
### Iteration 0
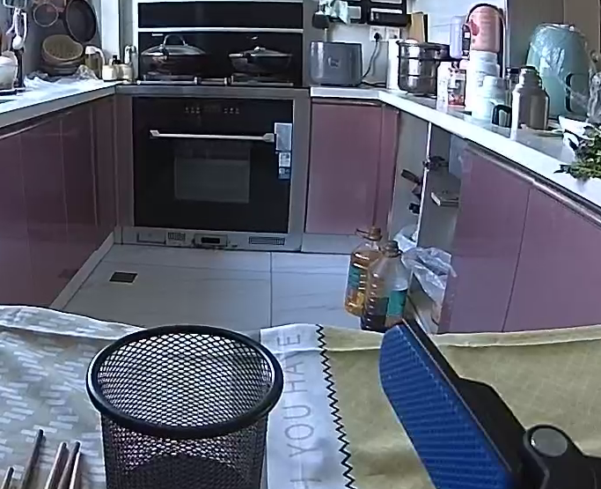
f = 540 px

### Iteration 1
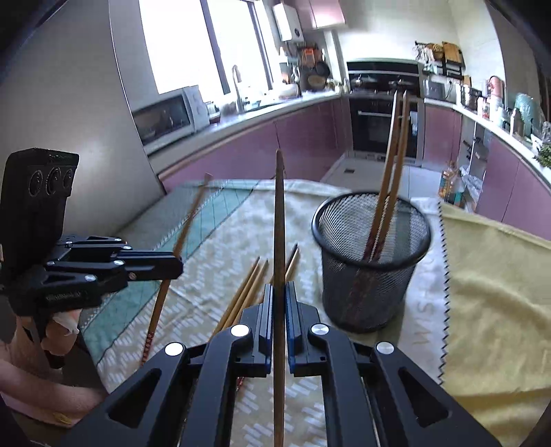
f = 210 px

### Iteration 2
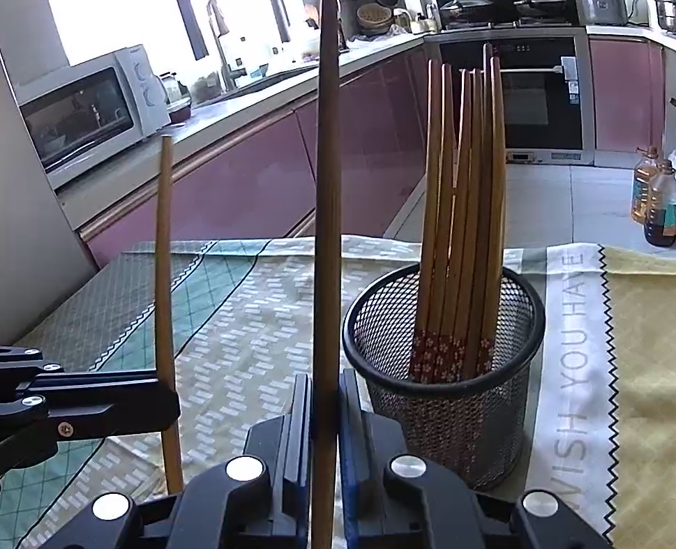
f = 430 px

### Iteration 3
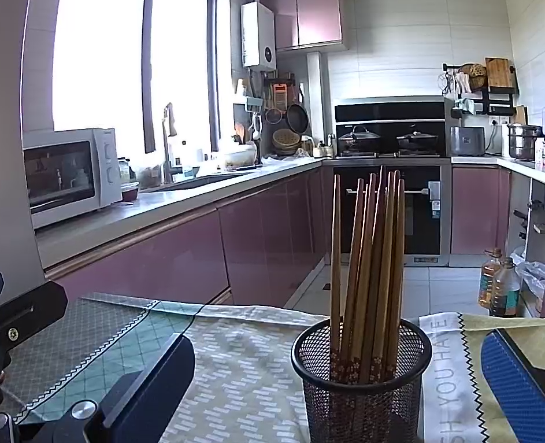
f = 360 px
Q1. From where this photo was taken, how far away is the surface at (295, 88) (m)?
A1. Maybe 2.85 m.

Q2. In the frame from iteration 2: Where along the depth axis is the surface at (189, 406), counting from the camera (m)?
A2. About 0.30 m from the camera.

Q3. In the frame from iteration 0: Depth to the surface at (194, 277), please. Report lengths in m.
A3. Maybe 2.23 m.

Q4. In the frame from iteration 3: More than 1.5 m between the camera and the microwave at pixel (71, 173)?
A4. Nope

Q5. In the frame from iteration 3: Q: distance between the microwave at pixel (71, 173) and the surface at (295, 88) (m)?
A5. Looks like 2.32 m.

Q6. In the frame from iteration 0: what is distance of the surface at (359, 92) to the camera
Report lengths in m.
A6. That's 2.37 m.

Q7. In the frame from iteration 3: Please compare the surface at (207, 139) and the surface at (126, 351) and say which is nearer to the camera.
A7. The surface at (126, 351) is the nearer one.

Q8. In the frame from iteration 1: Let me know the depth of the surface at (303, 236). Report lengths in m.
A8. About 0.28 m.

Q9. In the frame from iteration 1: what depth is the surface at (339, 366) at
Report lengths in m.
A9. Around 0.06 m.

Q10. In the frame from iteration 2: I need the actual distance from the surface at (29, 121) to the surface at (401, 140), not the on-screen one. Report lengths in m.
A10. Roughly 1.54 m in a straight line.

